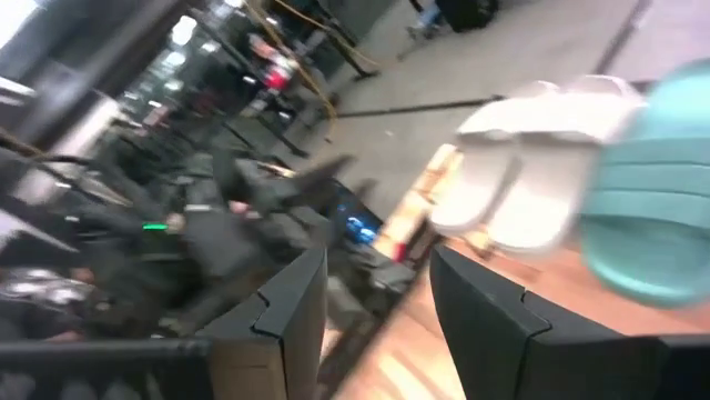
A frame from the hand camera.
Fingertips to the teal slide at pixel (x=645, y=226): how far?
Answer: 10.8 in
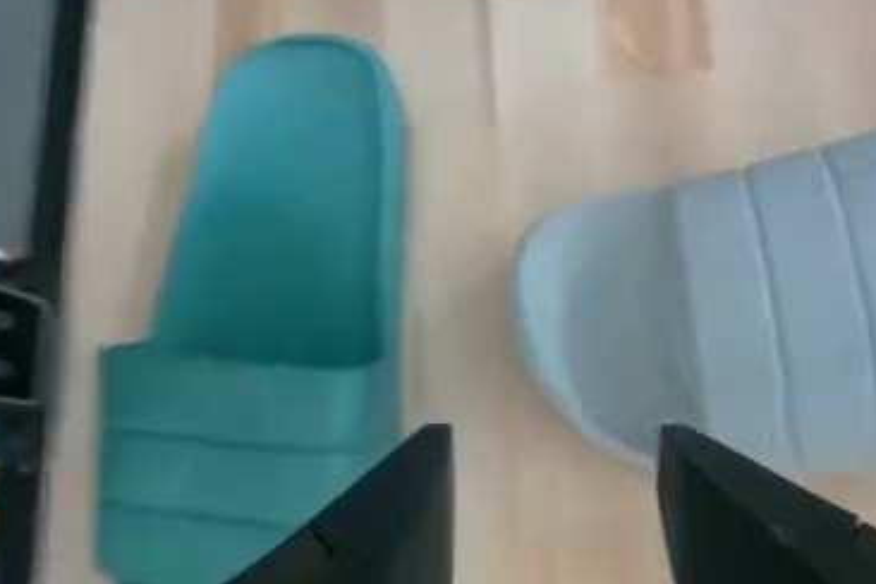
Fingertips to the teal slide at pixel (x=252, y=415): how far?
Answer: 5.8 in
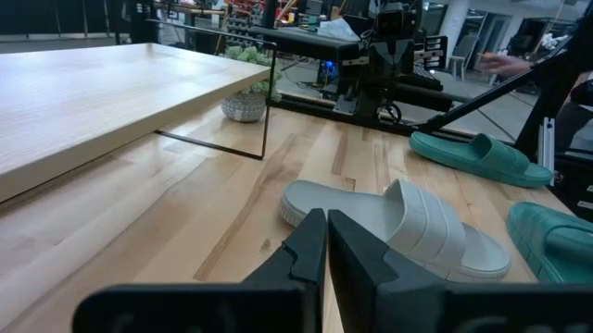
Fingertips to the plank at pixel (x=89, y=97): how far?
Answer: 10.1 in
